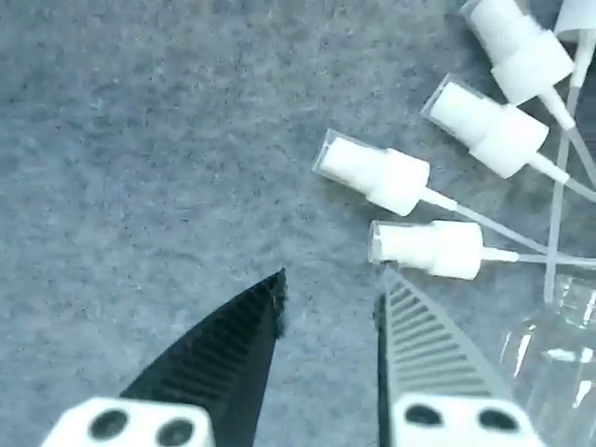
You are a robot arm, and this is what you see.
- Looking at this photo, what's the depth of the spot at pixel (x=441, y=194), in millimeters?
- 175 millimeters
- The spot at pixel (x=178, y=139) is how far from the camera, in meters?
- 0.179 meters
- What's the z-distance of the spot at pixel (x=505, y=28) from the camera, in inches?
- 5.7 inches
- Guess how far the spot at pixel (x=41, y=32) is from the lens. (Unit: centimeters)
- 17.3 centimeters
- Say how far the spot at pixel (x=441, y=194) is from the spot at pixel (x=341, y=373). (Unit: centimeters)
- 9.4 centimeters
